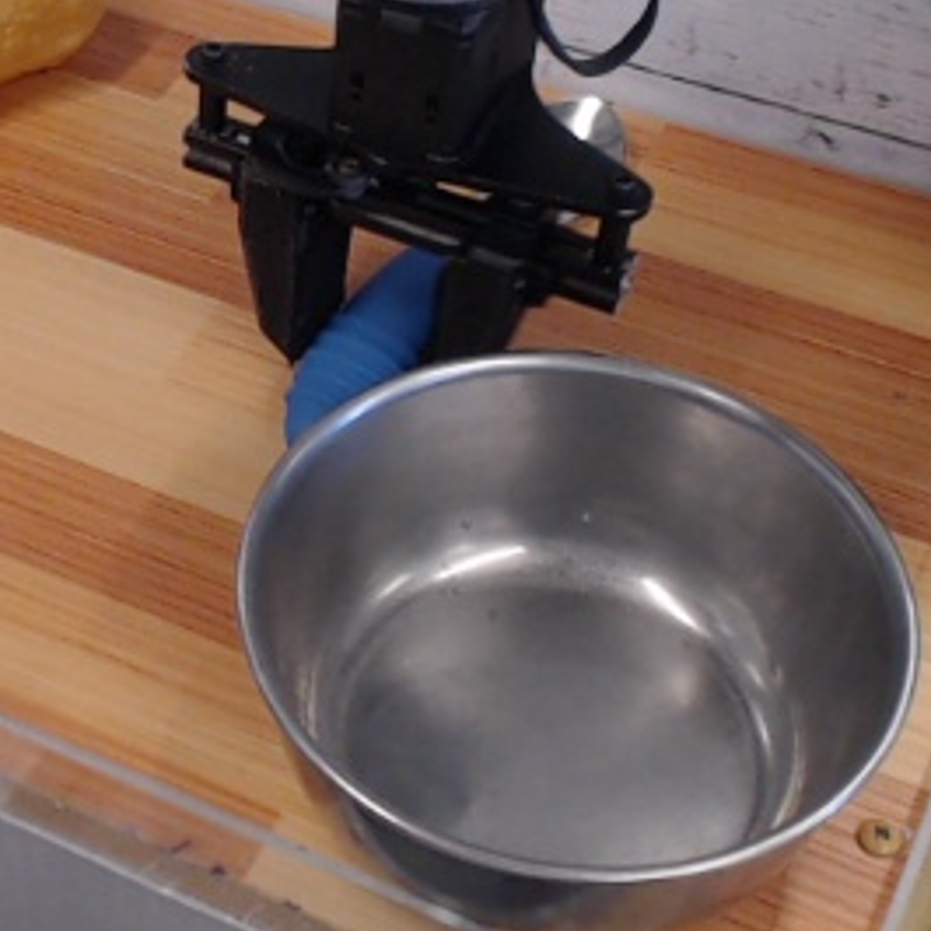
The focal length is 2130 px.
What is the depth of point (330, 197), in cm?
45.8
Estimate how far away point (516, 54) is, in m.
0.438
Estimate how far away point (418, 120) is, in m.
0.423
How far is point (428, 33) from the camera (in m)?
0.407
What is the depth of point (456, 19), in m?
0.396
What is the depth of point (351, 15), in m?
0.413
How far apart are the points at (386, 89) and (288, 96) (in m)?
0.029
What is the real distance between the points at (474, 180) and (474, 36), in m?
0.034
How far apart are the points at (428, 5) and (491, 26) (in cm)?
2.4
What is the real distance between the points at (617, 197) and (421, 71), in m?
0.047
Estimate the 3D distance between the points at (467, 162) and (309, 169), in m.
0.040
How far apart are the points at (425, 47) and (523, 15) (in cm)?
3.3
